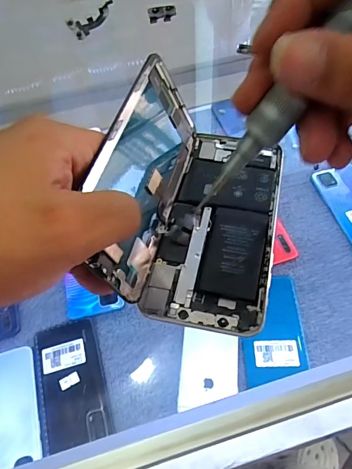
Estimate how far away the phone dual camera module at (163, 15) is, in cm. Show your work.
Edges: (148, 16), (176, 12)
Physical size across the view ≈ 2.8 cm
Size in pixels = √((176 − 148)² + (16 − 12)²) = 28 px
Focal length ≈ 400 px
Depth = focal length × physical size / size in pixels = 400 × 2.8 / 28 = 40.0 cm
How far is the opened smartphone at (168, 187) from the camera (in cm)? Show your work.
Edges: (159, 55), (159, 321)
Physical size across the view ≈ 14.9 cm
Size in pixels = 321 − 55 = 266 px
Depth = focal length × physical size / size in pixels = 400 × 14.9 / 266 = 22.4 cm
